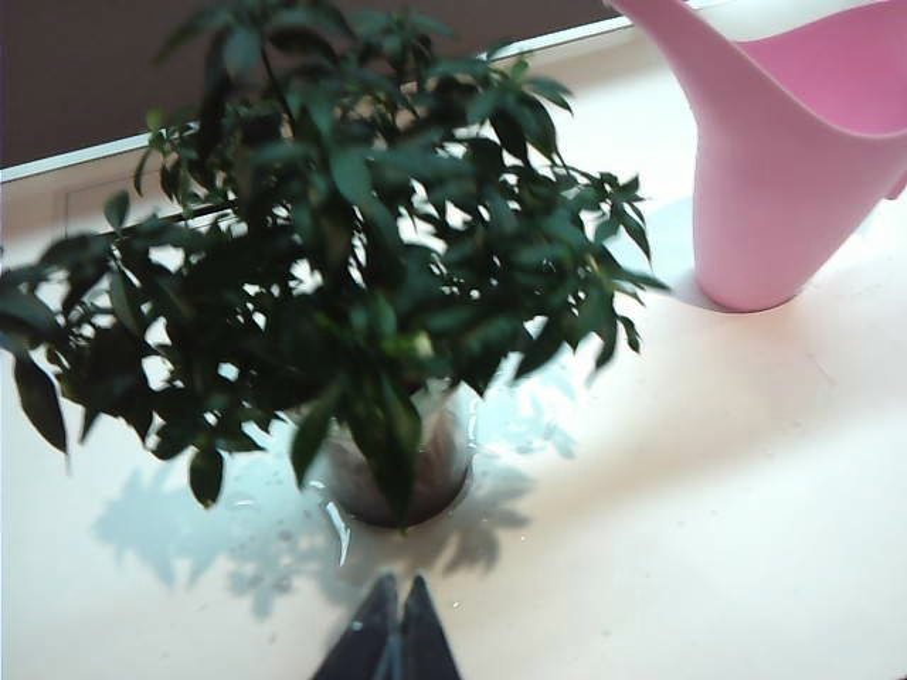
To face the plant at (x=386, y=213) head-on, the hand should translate 1.3 cm left and 2.5 cm up.
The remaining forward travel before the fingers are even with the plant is 10.5 cm.
